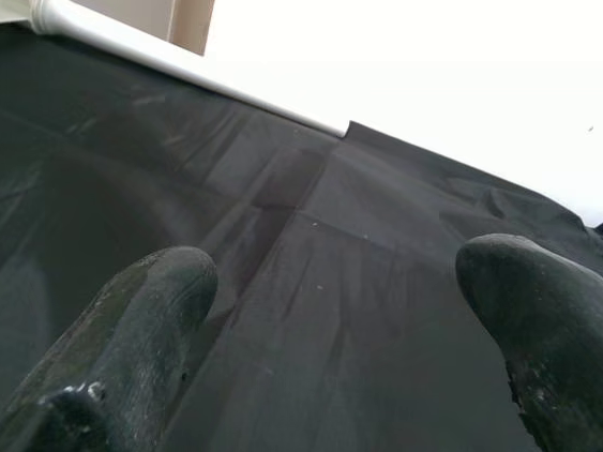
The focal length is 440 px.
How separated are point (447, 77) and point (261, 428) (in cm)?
44.7

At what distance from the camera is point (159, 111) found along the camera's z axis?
380mm

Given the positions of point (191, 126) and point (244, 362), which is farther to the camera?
point (191, 126)

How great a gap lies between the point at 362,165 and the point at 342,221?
0.133 metres

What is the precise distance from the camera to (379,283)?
264mm

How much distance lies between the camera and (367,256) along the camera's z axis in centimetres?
28.7

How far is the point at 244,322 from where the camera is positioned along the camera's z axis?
200 millimetres

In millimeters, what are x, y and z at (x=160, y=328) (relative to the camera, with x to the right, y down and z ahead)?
(-23, 17, 71)

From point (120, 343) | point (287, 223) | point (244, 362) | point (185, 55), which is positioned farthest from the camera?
point (185, 55)

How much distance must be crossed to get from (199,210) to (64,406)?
0.725ft

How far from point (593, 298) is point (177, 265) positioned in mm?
71

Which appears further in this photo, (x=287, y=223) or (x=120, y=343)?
(x=287, y=223)

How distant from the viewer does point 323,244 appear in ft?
0.927

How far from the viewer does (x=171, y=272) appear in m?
0.081

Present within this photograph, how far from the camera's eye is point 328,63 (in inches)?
19.95

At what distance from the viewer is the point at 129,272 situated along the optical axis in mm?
77

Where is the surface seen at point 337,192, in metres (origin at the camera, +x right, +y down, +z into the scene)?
(0.031, -0.028, 0.362)

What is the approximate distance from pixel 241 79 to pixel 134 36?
0.367 ft

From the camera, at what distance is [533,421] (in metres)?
0.072

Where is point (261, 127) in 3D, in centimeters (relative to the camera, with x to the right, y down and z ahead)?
(-3.9, -9.8, 43.2)

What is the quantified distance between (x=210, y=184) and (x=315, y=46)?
0.918 feet

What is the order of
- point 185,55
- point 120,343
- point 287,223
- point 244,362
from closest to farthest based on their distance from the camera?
point 120,343 → point 244,362 → point 287,223 → point 185,55

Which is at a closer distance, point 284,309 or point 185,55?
point 284,309
